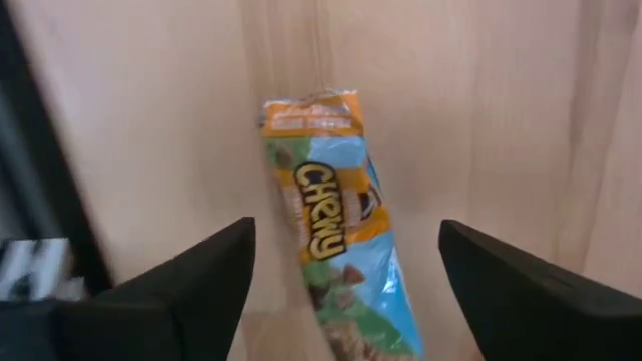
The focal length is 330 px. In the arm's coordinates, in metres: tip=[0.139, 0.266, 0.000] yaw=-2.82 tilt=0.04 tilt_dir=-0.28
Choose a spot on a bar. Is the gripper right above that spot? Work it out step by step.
Bar: pixel (336, 250)
Going straight down, the gripper lands at: (351, 234)
Gap right in the picture ≈ -0.005 m
Gap up in the picture ≈ 0.000 m
Picture right, in the arm's axes = (cos(yaw), sin(yaw)) = (cos(-2.82), sin(-2.82)) = (-0.949, -0.316)
Picture up, in the arm's axes = (-sin(yaw), cos(yaw)) = (0.316, -0.949)
Move = gap right × picture right + gap up × picture up = -0.005 × (-0.949, -0.316) + 0.000 × (0.316, -0.949) = (0.005, 0.002) m
Target = tip + move = (0.139, 0.266) + (0.005, 0.002) = (0.144, 0.268) m
Length of the move = √(0.005² + 0.002²) = 0.005 m
Lined up (within 0.02 m)? 0.005 < 0.02, so yes
